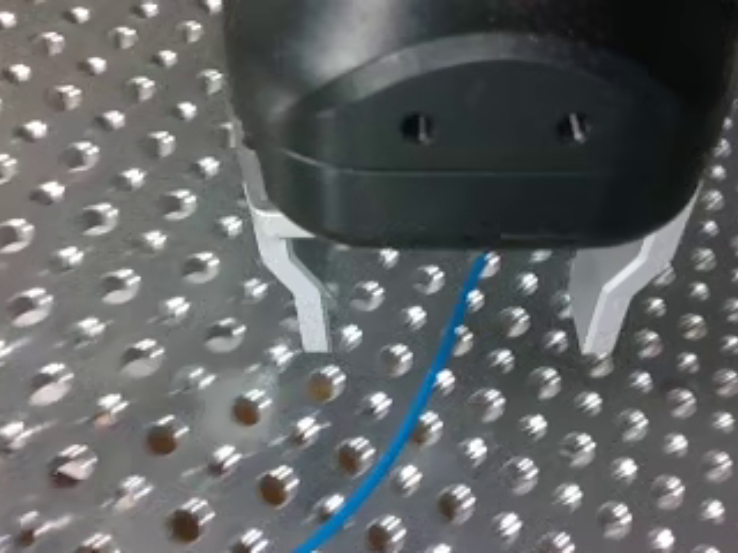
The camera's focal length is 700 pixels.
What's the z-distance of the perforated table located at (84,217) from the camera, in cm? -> 18.5cm
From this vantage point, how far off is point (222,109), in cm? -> 21.2cm
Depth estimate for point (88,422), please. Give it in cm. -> 16.1cm
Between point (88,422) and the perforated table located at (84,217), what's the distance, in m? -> 0.054m
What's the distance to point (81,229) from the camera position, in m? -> 0.183m
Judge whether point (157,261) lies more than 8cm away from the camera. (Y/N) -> Y
